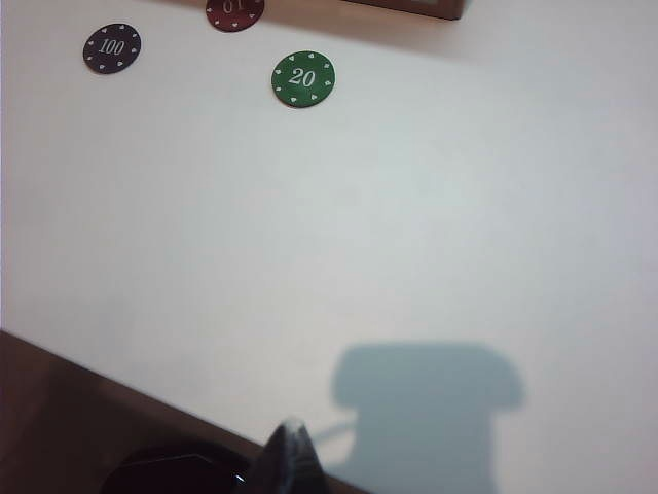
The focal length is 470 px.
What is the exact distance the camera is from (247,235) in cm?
25.8

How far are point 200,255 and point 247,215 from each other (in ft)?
0.11

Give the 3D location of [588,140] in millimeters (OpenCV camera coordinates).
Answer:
(138, -57, 255)

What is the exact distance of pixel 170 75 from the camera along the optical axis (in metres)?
0.30

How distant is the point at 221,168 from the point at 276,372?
121 millimetres

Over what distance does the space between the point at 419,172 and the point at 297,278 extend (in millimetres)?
89

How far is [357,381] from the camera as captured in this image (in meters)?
0.23

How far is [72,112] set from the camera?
295 millimetres

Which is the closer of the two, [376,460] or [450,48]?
[376,460]

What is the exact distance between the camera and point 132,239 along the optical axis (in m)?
0.26

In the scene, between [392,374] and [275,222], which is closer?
[392,374]

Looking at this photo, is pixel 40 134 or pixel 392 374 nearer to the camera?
pixel 392 374

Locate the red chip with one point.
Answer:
(233, 13)

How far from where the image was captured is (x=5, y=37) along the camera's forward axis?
32.2 cm

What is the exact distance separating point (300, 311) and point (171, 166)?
11.8cm

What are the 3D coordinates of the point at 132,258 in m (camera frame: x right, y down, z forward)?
(-0.112, 0.007, 0.260)

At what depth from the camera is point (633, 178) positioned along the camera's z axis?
9.67 inches

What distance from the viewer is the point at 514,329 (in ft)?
0.75
